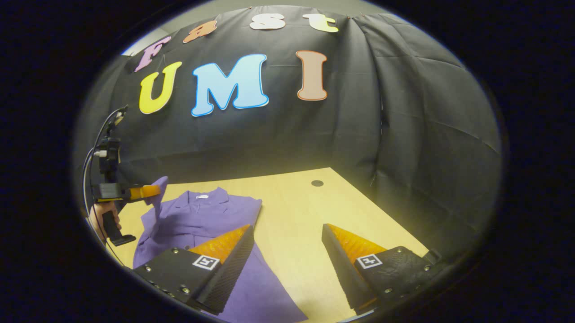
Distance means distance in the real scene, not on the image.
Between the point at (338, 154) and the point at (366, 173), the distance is 20.4 cm.
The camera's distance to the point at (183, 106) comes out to 47.9 cm.
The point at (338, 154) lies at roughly 70.5 cm from the camera.
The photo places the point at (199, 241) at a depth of 26.9 cm.
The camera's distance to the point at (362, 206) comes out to 41.8 cm.
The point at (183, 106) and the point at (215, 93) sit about 17.0 cm from each other.
